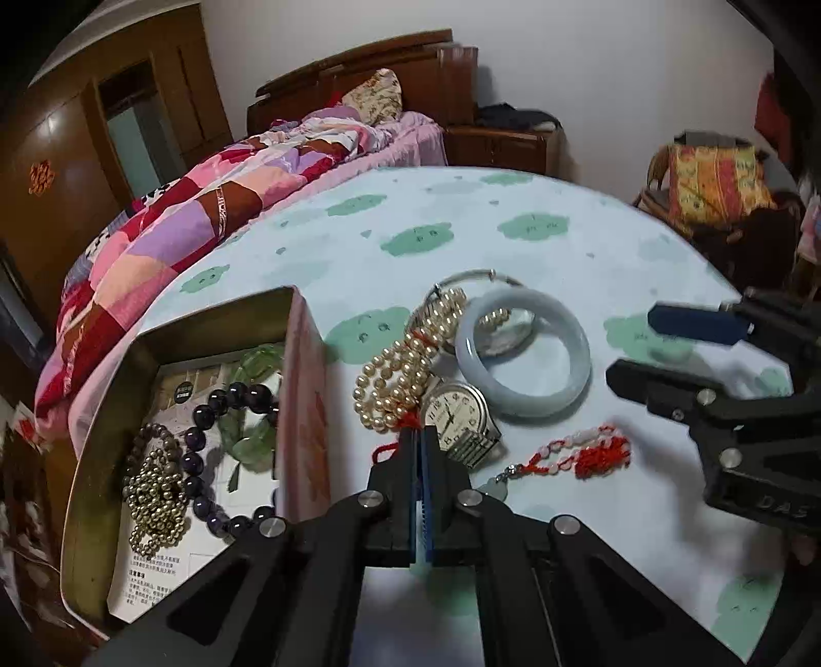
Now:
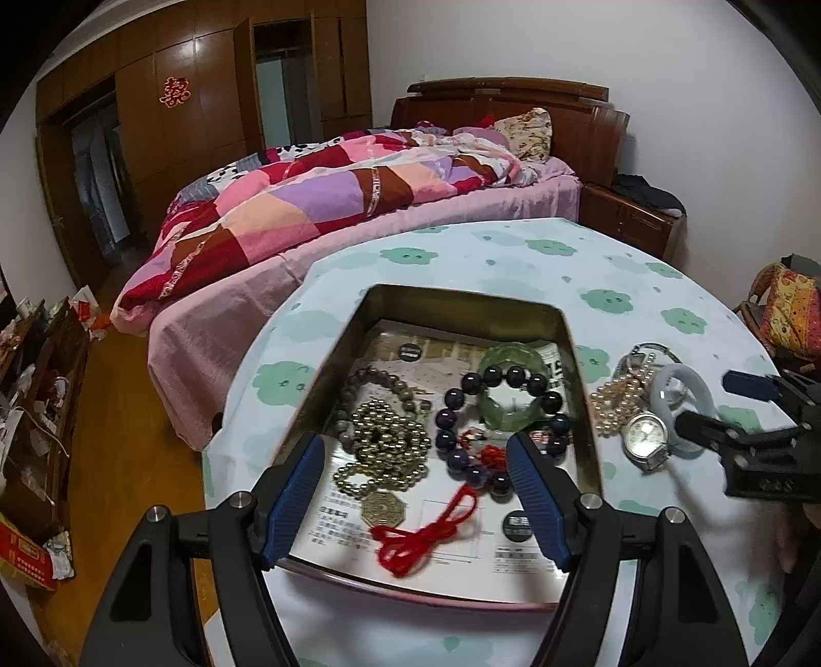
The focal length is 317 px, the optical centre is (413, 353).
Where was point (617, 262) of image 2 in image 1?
[439, 190]
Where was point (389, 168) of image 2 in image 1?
[233, 181]
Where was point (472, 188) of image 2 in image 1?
[323, 170]
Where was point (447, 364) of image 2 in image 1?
hidden
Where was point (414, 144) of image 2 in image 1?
[262, 147]
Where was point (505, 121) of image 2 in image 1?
[351, 93]
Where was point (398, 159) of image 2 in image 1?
[243, 169]
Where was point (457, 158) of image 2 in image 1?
[304, 146]
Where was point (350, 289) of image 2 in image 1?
hidden
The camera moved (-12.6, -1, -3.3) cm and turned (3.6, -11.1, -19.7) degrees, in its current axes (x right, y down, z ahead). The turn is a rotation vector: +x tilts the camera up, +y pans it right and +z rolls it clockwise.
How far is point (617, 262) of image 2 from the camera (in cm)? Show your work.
Same point in image 1: (439, 190)
Lens distortion: too large to triangulate
Depth by eye ≈ 34.8 cm
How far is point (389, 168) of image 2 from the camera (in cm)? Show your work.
Same point in image 1: (233, 181)
Lens distortion: too large to triangulate
Depth by eye ≈ 94.1 cm
